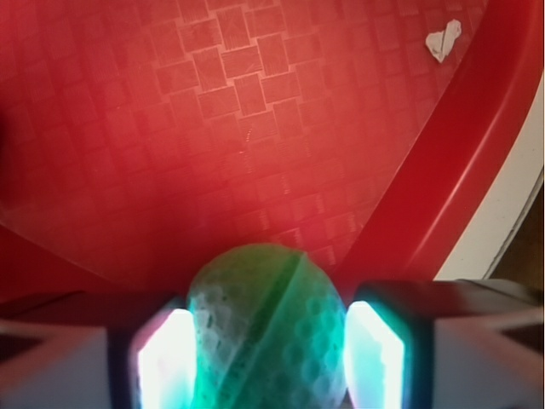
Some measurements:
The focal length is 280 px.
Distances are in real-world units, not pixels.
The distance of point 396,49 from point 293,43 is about 3.9 cm.
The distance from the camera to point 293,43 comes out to 9.4 cm.
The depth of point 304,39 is 9.4 cm.
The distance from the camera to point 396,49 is 9.8 cm.
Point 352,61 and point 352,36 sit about 0.9 cm from each other.
